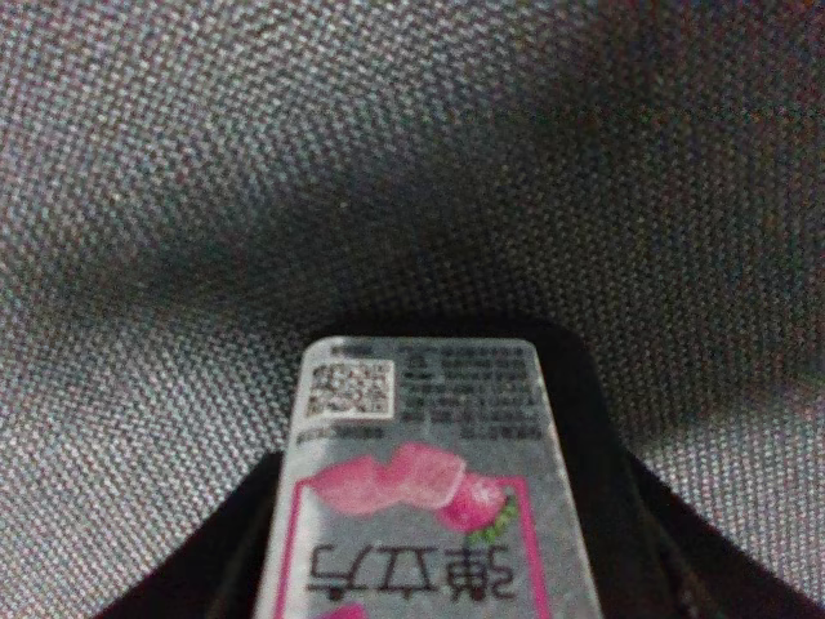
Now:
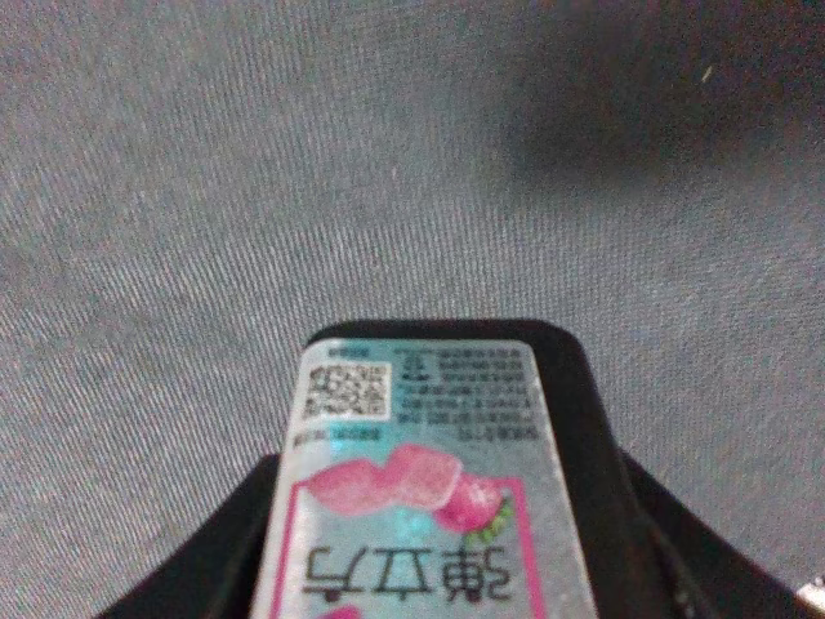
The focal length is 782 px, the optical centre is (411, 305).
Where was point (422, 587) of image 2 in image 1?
moved
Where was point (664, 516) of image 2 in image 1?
on the gripper
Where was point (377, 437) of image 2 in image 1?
moved
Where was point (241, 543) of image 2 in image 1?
on the gripper
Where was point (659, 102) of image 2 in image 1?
out of view
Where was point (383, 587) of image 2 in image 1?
moved
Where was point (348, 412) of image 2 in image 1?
moved
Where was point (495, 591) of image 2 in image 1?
moved
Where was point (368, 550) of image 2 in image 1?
moved
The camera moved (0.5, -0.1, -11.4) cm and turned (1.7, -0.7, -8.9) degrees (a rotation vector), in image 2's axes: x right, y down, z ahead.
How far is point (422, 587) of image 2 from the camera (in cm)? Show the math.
In image 1: it moved, so can't triangulate
Depth by eye ≈ 7.5 cm
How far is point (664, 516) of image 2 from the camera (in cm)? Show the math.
In image 1: it moves with the camera, so can't triangulate
Depth by eye ≈ 8.7 cm
